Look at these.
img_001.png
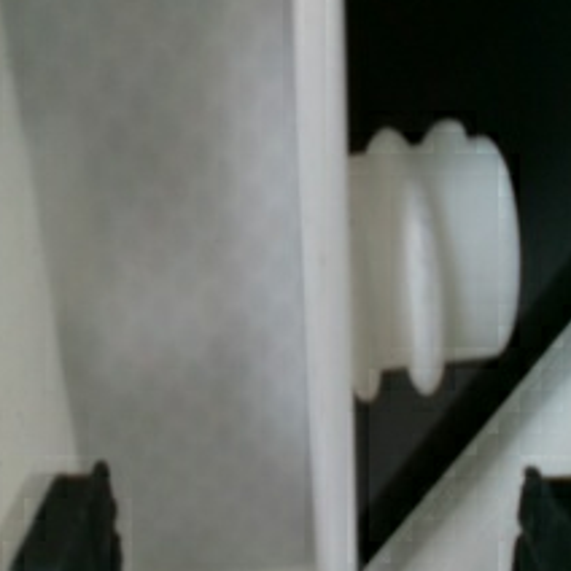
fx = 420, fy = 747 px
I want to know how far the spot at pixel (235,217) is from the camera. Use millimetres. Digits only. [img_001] 98
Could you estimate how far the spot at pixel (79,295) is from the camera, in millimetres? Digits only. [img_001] 84
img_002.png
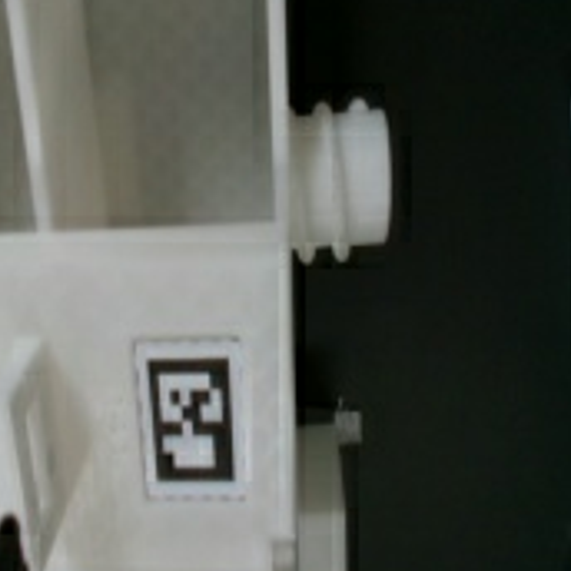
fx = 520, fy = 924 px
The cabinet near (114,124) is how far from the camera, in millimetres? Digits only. 168
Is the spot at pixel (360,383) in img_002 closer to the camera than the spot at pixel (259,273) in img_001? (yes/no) No
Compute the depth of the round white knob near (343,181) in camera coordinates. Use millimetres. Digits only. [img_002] 132
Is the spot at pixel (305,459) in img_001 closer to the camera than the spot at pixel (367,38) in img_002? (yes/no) Yes
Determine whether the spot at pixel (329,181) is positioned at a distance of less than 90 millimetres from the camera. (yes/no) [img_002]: No
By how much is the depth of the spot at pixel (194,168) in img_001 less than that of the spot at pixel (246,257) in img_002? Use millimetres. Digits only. 23
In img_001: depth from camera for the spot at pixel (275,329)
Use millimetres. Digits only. 103
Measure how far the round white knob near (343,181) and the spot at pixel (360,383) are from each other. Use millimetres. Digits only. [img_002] 68
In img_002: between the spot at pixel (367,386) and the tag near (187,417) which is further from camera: spot at pixel (367,386)
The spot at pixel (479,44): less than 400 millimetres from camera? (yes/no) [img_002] Yes
